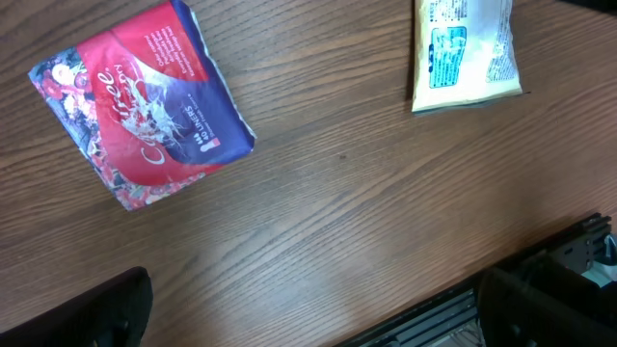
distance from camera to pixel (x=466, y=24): 31.6cm.
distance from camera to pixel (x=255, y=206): 34.1cm.
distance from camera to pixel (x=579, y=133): 43.4cm.
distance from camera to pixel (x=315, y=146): 34.0cm.
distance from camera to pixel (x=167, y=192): 26.0cm.
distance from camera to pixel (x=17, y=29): 25.1cm.
